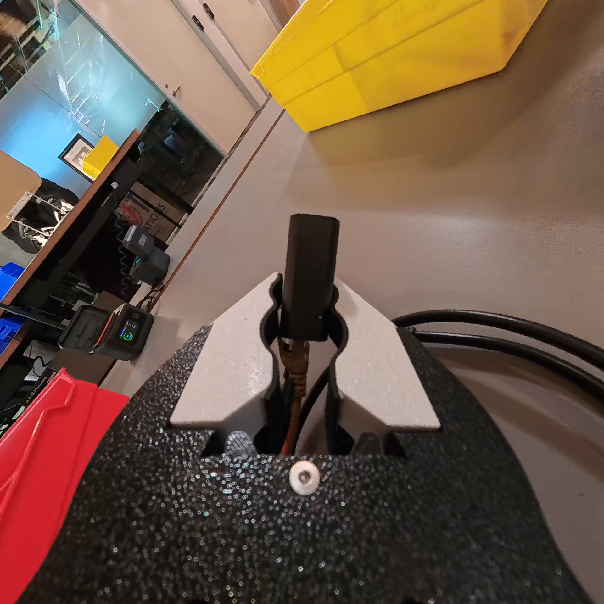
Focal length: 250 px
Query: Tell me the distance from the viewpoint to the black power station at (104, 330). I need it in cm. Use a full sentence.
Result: In camera coordinates, the black power station at (104, 330) has a depth of 38.1 cm.
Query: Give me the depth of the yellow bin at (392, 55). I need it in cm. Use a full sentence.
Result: Along the camera's viewing axis, the yellow bin at (392, 55) is 22.3 cm out.
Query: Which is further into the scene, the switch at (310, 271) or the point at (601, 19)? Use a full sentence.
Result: Depth comparison of the switch at (310, 271) and the point at (601, 19): the farther is the point at (601, 19).
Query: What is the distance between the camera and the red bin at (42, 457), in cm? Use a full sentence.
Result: From where the picture was taken, the red bin at (42, 457) is about 14.4 cm away.
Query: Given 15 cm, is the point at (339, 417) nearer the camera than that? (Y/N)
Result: Y
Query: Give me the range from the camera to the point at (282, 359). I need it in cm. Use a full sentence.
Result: The point at (282, 359) appears at a camera distance of 11.5 cm.
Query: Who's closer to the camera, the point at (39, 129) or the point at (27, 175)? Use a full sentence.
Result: Of the point at (27, 175) and the point at (39, 129), the one nearer the lens is the point at (27, 175).
